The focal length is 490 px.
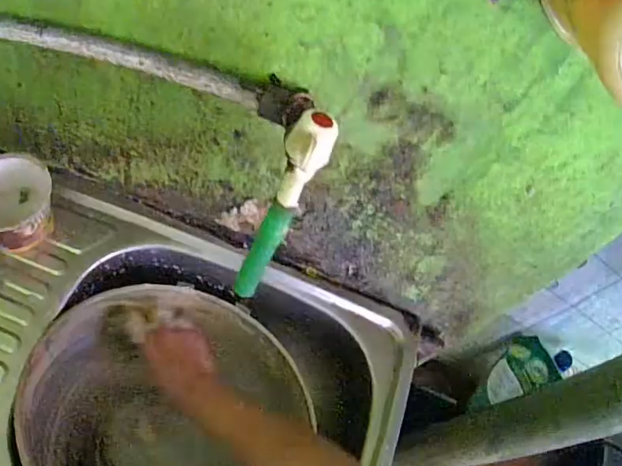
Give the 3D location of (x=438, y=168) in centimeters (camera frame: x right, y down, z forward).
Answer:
(11.5, -5.9, 42.1)

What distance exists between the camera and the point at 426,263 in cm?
53.4

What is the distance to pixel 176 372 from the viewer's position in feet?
1.680

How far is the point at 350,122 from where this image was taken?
1.342 ft

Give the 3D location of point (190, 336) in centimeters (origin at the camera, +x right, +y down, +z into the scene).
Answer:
(-13.4, 11.6, 52.0)

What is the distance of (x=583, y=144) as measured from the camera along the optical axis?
1.156ft

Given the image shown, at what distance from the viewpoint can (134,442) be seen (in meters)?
0.513

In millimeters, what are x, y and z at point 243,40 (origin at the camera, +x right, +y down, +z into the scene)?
(-44, -153, 361)

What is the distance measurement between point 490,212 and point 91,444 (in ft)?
1.632

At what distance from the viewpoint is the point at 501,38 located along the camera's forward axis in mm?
309

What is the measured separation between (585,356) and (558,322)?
81 mm

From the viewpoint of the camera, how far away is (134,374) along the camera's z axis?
0.562 metres

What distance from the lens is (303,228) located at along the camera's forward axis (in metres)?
0.530

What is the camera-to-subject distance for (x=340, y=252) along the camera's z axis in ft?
1.837
